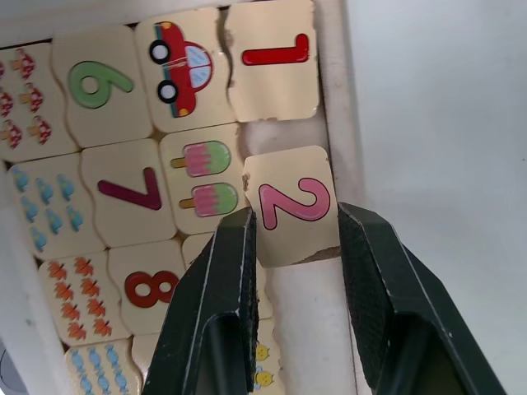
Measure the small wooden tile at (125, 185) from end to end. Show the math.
Real size ≈ 3.5 cm
Edge pixels: (116, 144), (138, 243)
Apparent size = √((138 - 116)² + (243 - 144)²) = 101 px
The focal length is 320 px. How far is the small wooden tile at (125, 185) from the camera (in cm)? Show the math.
Depth = focal length × real size / apparent size = 320 × 3.5 / 101 = 11.1 cm
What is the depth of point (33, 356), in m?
0.132
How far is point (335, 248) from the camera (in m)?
0.099
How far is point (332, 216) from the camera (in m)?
0.098
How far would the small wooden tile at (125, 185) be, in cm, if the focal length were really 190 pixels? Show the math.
Depth = focal length × real size / apparent size = 190 × 3.5 / 101 = 6.6 cm
